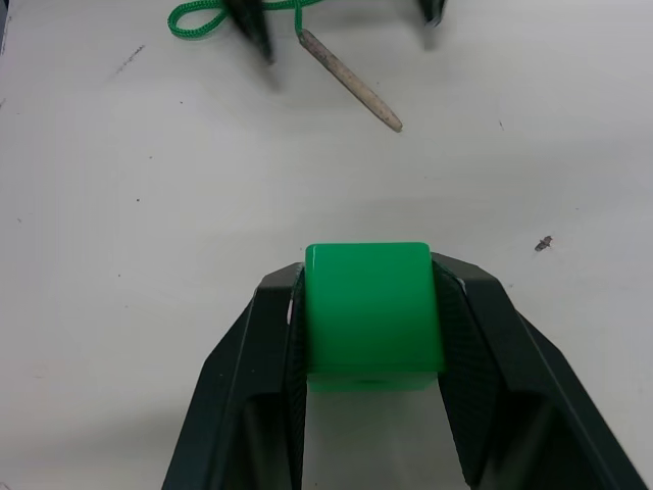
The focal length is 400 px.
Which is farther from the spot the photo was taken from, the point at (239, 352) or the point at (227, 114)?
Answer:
the point at (227, 114)
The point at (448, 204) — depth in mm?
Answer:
~125 millimeters
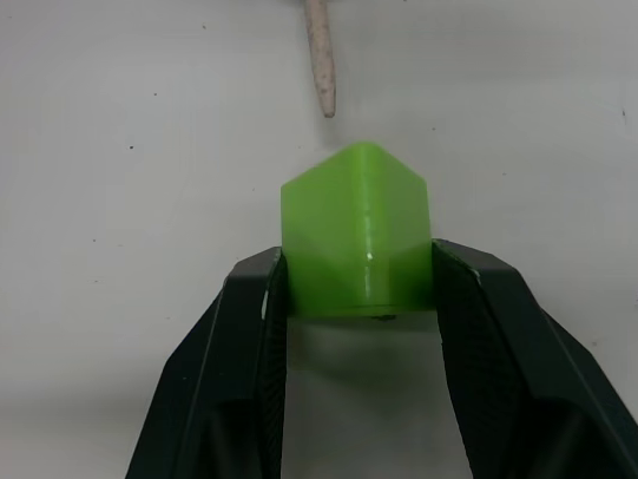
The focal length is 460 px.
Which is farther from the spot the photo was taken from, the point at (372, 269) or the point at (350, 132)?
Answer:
the point at (350, 132)
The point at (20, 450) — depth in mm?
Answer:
~90 millimeters
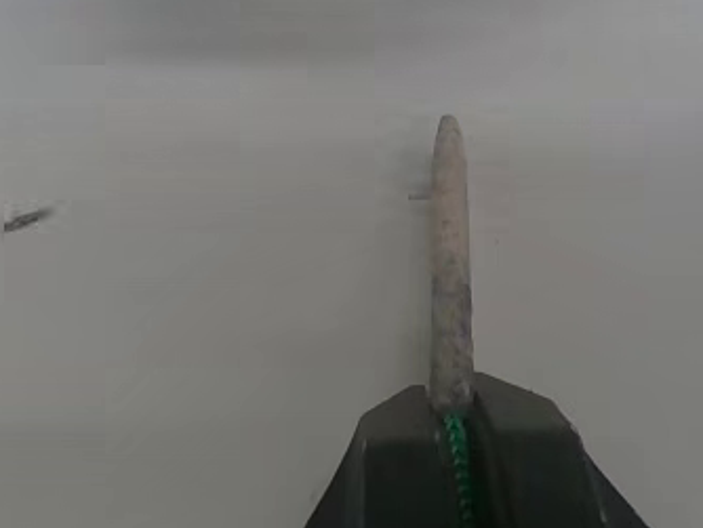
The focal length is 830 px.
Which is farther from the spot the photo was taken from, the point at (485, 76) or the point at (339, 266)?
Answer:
the point at (485, 76)
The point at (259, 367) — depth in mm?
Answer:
~109 millimeters
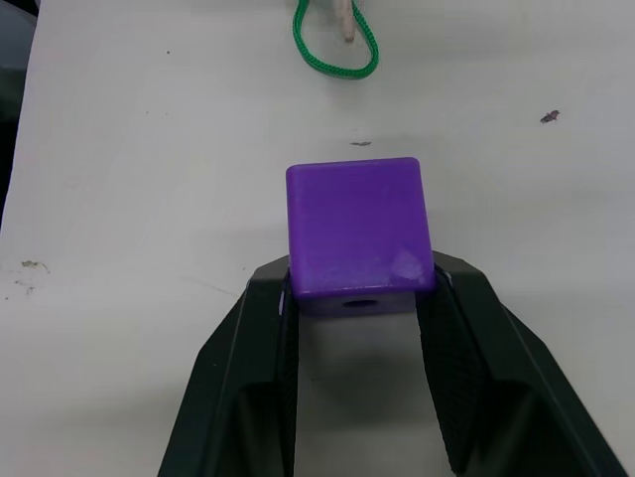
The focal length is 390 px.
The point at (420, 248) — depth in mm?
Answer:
~76 millimeters
